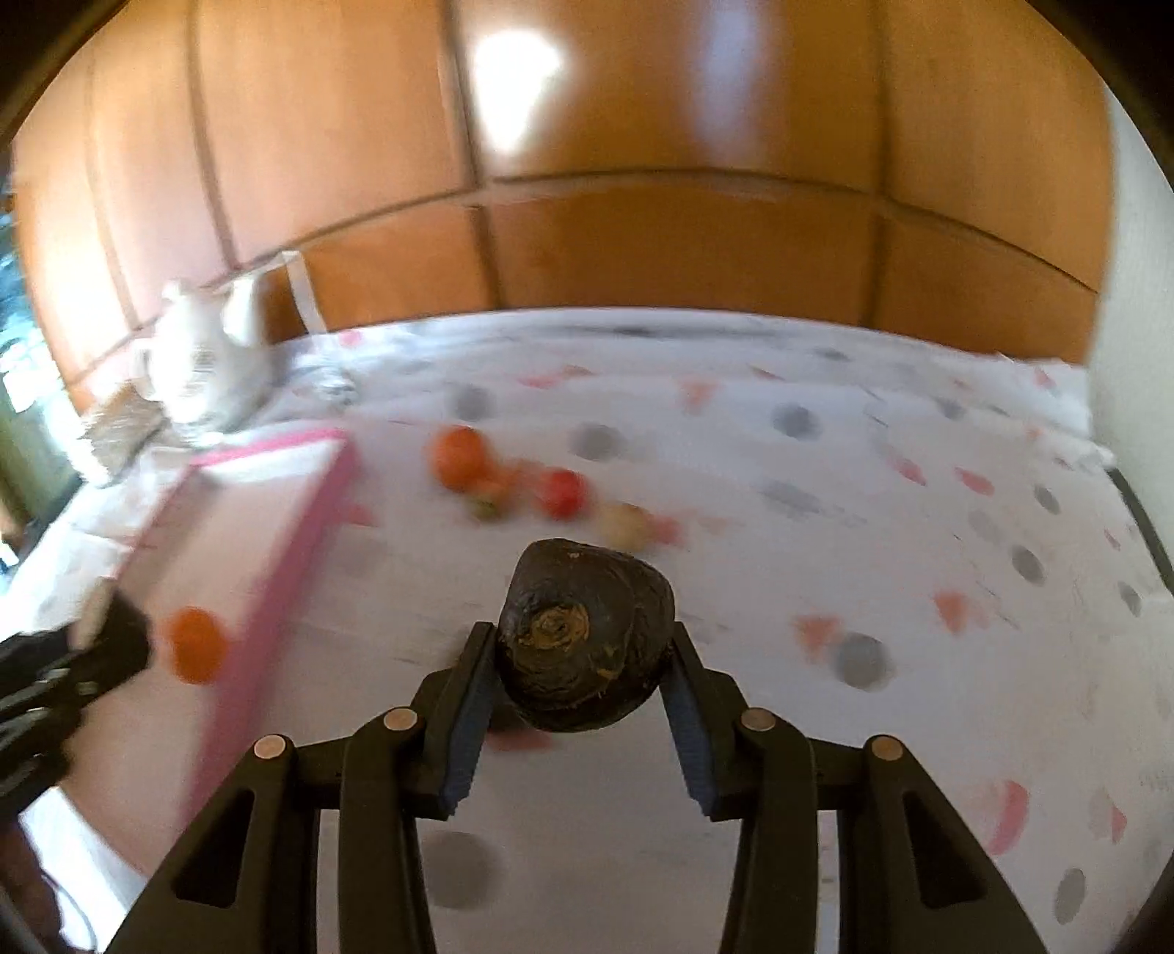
Rotate this image 180 degrees: would the orange at (458, 452) then appear higher than the dark wrinkled fruit at (585, 630)?
1: yes 2: no
Answer:
2: no
If a lamp at the camera lit two equally pale objects, which would get more light, the dark wrinkled fruit at (585, 630) or the orange at (458, 452)?
1: the dark wrinkled fruit 2: the orange
Answer:
1: the dark wrinkled fruit
In a depth map coloured red for near and blue for far, would the dark wrinkled fruit at (585, 630) be bluer than the red fruit at (560, 492)?
1: yes 2: no
Answer:
2: no
